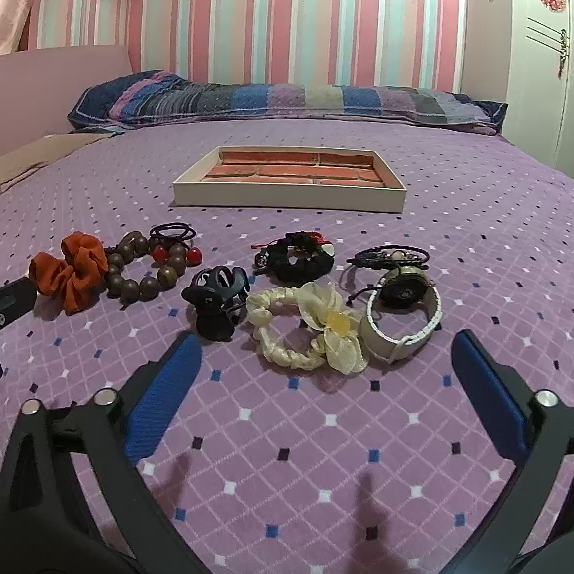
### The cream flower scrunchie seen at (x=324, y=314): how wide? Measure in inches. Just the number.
2.9

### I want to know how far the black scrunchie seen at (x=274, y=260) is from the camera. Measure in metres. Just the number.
0.271

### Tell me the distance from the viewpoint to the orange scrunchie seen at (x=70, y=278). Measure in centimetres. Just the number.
20.9

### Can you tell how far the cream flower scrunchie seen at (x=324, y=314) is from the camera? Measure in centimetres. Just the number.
19.9

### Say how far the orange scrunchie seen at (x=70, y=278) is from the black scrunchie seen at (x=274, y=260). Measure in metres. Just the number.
0.197

